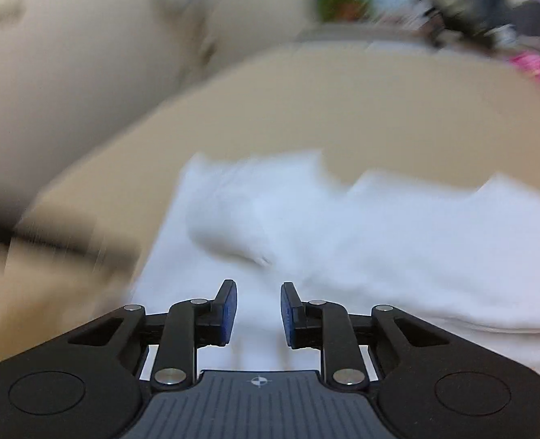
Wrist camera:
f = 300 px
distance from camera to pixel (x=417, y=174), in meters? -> 0.339m
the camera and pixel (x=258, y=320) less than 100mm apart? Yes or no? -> No
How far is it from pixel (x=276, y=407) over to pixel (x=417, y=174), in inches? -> 13.9in
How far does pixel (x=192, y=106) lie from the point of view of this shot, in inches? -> 26.2in
